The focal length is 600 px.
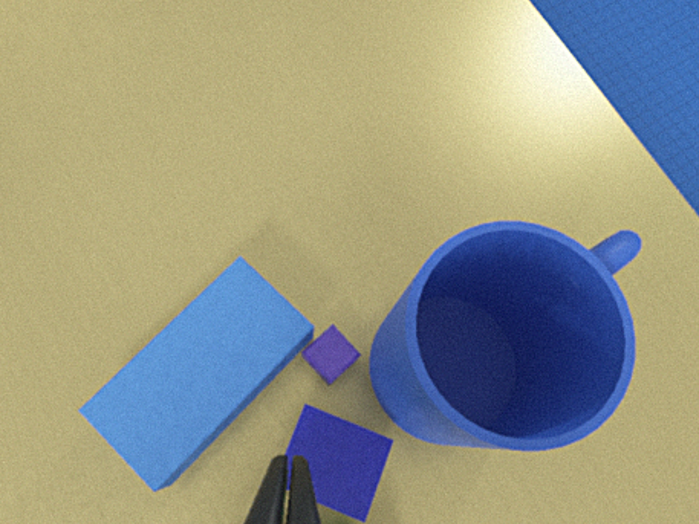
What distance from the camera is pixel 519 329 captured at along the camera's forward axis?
9.94 inches

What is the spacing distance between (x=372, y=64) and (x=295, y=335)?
0.498ft

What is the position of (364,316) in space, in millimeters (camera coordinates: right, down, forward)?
(7, 25, 270)

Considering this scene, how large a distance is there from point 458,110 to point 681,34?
3.388ft

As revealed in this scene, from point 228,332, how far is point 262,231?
6.2 cm

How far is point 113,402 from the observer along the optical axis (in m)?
0.222

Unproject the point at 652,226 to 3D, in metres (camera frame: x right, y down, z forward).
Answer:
(0.145, -0.017, 0.293)

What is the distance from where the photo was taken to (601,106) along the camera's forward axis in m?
0.310

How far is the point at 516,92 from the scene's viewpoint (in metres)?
0.308

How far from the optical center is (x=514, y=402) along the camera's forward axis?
25.2cm

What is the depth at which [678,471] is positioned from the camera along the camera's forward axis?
0.860ft

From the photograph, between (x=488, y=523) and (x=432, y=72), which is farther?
(x=432, y=72)

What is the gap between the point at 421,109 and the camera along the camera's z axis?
302mm

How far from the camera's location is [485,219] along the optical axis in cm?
28.8

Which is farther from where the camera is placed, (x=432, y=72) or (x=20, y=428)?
(x=432, y=72)

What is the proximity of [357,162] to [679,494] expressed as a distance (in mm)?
202

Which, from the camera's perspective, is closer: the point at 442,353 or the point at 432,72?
the point at 442,353
